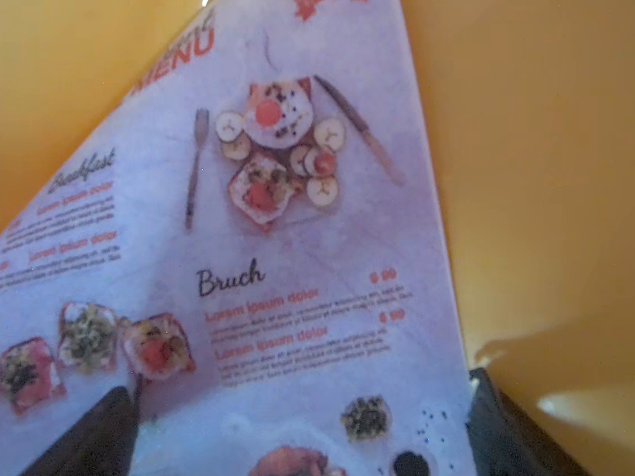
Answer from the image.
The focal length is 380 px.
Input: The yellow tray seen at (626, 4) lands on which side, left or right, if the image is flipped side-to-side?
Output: Left
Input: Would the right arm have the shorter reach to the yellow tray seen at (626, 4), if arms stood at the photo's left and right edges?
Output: Yes
